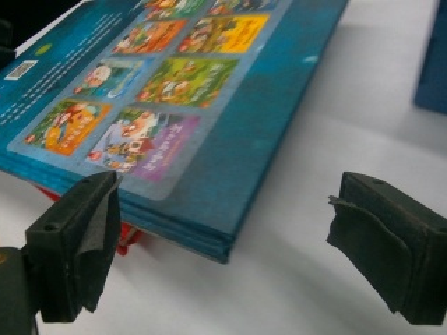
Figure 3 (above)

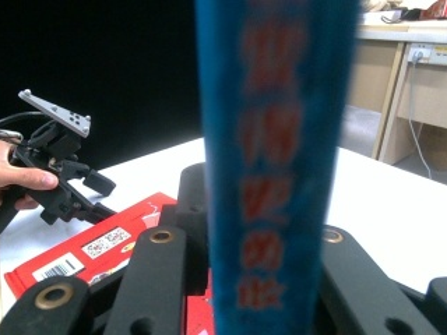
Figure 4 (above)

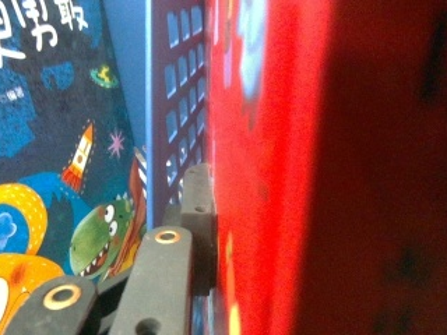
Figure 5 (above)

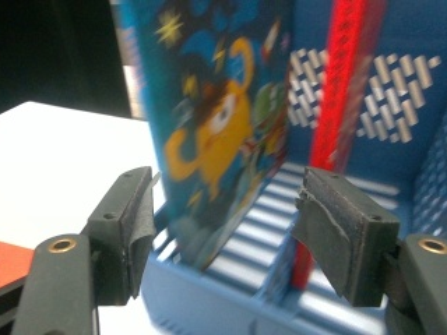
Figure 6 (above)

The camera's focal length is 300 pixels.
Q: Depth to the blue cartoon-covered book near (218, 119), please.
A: 221 millimeters
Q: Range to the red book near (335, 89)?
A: 154 millimeters
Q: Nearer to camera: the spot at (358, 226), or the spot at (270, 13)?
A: the spot at (358, 226)
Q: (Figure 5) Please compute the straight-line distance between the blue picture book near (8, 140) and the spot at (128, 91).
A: 101 millimeters
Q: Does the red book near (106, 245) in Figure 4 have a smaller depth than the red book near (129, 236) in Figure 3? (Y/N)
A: N
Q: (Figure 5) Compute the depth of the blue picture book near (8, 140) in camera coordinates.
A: 126 millimeters
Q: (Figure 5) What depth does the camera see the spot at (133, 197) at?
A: 240 millimeters
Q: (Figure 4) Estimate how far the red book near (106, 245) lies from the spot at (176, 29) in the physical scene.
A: 1041 millimeters
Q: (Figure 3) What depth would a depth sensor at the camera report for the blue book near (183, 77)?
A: 193 millimeters
